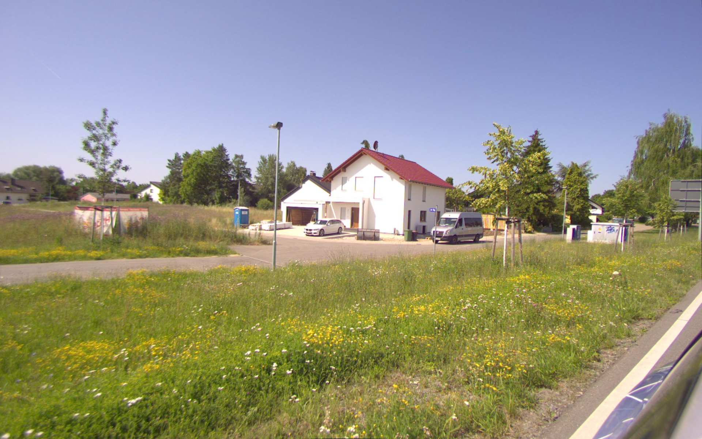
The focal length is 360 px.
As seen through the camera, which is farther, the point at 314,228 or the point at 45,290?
the point at 314,228

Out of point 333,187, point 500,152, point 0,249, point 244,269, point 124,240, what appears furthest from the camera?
point 333,187

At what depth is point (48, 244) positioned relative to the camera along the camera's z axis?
14.3 meters

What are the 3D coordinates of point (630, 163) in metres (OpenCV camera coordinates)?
(43.03, -7.53, 54.93)

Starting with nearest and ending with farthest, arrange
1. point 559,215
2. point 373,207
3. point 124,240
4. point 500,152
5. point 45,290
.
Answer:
point 45,290 → point 500,152 → point 124,240 → point 373,207 → point 559,215

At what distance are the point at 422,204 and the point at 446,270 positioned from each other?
2903 cm

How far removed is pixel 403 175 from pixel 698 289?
26.5 metres

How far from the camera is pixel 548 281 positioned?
7.29m

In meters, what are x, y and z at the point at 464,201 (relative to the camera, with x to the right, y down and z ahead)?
(18.06, -1.99, 55.51)

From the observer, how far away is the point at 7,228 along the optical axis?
15761 mm

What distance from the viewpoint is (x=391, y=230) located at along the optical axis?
35.2 metres

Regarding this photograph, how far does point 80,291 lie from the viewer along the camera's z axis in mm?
8271

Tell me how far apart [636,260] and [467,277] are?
21.3ft

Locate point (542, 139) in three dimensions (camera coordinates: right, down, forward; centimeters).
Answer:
(2703, -996, 4993)

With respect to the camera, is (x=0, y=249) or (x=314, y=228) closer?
(x=0, y=249)

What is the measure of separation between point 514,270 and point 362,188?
95.9ft

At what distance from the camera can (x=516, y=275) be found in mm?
7980

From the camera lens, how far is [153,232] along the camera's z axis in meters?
19.8

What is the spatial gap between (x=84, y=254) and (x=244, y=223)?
26098 mm

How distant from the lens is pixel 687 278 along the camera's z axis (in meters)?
8.79

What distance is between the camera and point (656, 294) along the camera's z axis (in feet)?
23.4

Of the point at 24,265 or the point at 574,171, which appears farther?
the point at 574,171

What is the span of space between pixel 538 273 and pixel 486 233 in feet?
119
